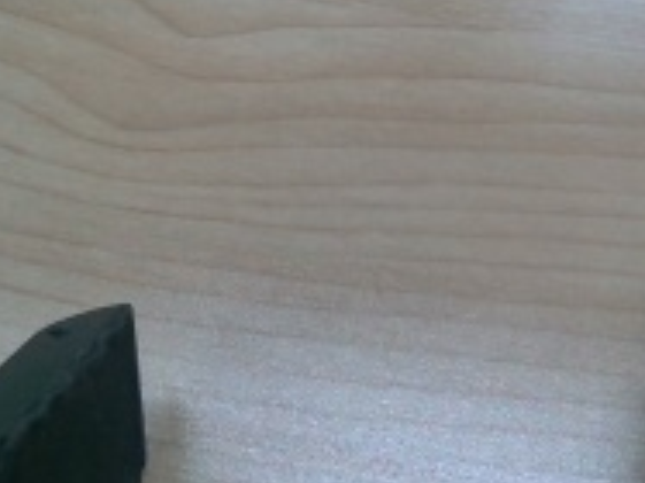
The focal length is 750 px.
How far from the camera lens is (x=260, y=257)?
12.4 centimetres

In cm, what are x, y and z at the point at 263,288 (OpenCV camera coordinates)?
(-0.9, 0.8, 12.0)

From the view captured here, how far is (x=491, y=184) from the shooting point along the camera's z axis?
0.427ft

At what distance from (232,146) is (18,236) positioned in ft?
0.128

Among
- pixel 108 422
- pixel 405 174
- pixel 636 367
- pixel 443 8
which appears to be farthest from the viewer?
pixel 443 8

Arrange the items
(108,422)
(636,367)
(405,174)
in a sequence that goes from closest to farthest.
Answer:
(108,422)
(636,367)
(405,174)

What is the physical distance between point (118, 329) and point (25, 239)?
0.050 m

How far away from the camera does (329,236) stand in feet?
0.411

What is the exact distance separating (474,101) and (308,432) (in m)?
0.069

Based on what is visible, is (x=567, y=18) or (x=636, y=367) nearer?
(x=636, y=367)

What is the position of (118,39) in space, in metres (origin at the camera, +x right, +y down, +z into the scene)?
(-0.039, -0.039, 0.151)

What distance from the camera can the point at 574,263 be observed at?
0.121 meters

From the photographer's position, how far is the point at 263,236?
0.126 meters

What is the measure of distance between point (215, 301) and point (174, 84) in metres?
0.047

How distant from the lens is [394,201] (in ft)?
0.422

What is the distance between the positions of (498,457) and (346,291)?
0.114 ft

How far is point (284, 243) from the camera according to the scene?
12.5cm

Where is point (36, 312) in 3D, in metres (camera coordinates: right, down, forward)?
(-0.045, 0.011, 0.119)

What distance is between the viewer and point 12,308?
12.0cm

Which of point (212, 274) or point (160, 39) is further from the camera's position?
point (160, 39)

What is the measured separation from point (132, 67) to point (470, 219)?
71 mm

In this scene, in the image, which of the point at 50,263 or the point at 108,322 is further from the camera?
the point at 50,263

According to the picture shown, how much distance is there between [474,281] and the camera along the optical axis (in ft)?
0.393
